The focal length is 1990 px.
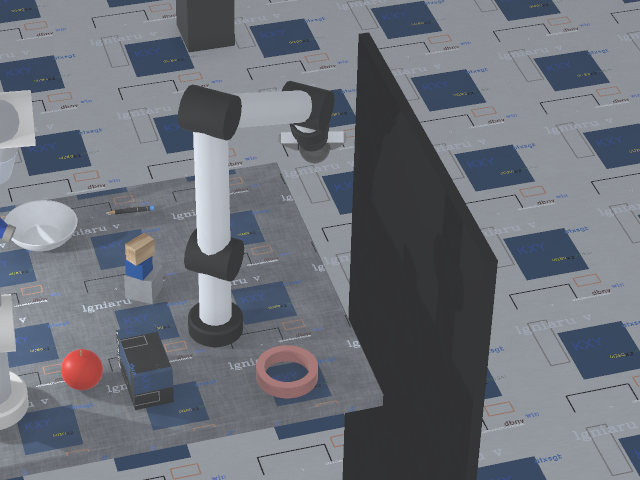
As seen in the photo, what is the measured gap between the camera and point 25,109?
10.425 feet

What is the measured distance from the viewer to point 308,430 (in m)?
4.52

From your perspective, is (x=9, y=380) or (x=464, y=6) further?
(x=464, y=6)

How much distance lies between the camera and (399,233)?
11.810ft

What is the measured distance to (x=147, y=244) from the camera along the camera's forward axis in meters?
3.38

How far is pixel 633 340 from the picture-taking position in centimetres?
477.4

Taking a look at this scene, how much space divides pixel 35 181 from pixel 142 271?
6.187 ft

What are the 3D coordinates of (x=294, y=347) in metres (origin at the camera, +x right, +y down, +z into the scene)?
(-0.043, 0.179, 3.321)

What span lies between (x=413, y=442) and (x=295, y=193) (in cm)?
154.7

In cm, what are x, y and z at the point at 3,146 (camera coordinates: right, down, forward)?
(-51.0, -15.1, 320.4)

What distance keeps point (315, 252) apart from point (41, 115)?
2065mm

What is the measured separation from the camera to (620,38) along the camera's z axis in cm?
578.5

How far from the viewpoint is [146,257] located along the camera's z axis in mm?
3394

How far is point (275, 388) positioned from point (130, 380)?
237 millimetres

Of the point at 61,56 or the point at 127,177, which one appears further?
the point at 61,56

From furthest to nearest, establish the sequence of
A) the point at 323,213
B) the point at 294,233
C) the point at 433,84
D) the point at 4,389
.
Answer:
the point at 433,84, the point at 323,213, the point at 294,233, the point at 4,389

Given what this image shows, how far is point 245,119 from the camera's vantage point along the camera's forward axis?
10.332 feet
